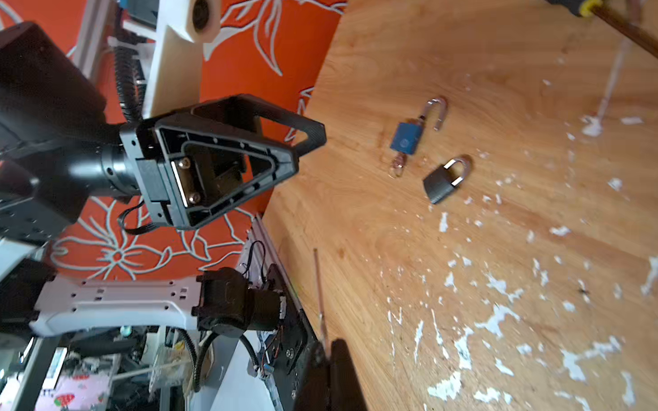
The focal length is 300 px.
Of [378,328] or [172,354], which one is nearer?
[378,328]

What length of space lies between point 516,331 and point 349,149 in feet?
1.103

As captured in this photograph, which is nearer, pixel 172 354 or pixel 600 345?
pixel 600 345

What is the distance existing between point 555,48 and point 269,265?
0.571 metres

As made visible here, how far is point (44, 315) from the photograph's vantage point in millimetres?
381

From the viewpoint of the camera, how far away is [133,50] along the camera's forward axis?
187mm

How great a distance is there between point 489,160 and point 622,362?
0.541 ft

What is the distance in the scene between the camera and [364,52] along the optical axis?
535 millimetres

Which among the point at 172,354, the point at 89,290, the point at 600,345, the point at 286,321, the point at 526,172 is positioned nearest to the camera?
the point at 600,345

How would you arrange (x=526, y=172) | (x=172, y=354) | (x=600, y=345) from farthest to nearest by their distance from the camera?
1. (x=172, y=354)
2. (x=526, y=172)
3. (x=600, y=345)

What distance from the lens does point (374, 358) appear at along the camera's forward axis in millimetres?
352

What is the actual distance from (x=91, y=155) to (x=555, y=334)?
1.179 ft

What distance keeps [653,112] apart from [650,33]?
0.190 ft

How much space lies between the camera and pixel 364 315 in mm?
381

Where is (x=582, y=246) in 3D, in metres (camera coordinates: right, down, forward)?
(0.180, 0.027, 0.215)

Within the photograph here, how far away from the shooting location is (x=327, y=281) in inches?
18.26

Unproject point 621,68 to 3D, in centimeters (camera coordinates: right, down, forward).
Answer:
(21.6, -9.5, 21.6)

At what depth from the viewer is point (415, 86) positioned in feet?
1.308

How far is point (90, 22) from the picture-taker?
20.31 inches

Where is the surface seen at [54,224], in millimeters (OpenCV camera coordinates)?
(-216, 13, 239)

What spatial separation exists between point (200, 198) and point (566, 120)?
0.933ft

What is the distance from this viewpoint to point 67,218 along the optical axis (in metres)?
0.241

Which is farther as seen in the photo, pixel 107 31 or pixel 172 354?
pixel 172 354
